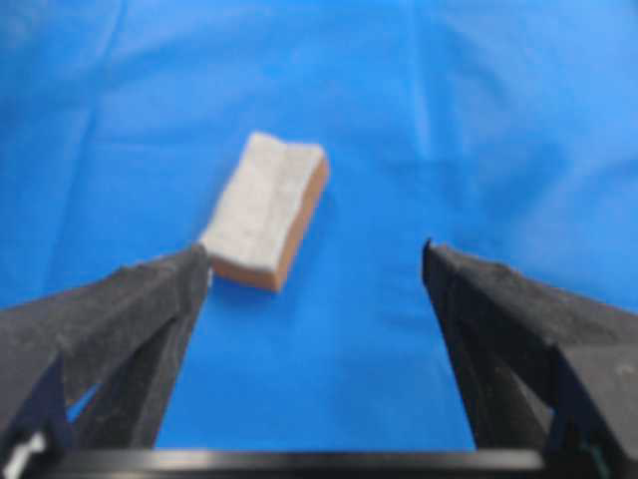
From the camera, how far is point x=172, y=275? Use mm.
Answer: 137 millimeters
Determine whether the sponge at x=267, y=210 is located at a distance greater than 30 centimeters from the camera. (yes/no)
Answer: yes
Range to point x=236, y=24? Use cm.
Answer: 56.6 centimeters
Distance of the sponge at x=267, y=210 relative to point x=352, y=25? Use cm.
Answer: 23.5 centimeters
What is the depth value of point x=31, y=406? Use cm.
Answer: 9.0 centimeters
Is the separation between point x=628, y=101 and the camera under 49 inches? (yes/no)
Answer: yes
